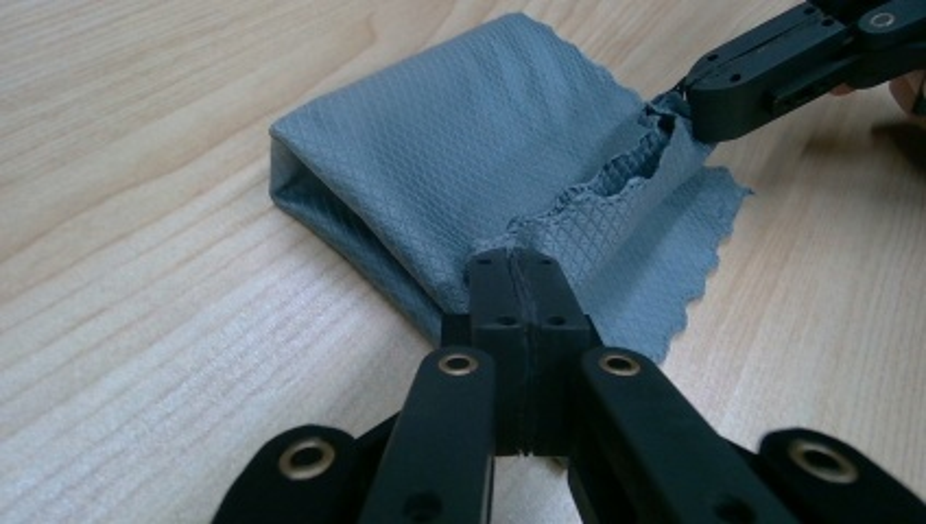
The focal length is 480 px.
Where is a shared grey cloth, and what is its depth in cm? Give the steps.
Location: (488, 147)
Edges: (326, 96), (700, 295)
Span in pixels = √((700 - 326)² + (295 - 96)²) = 424 px
Real span ≈ 11.5 cm
Depth = focal length · real span / span in pixels = 480 · 11.5 / 424 = 13.0 cm
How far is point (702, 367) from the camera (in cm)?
12.9
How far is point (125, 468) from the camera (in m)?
0.094
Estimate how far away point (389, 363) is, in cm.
11.5
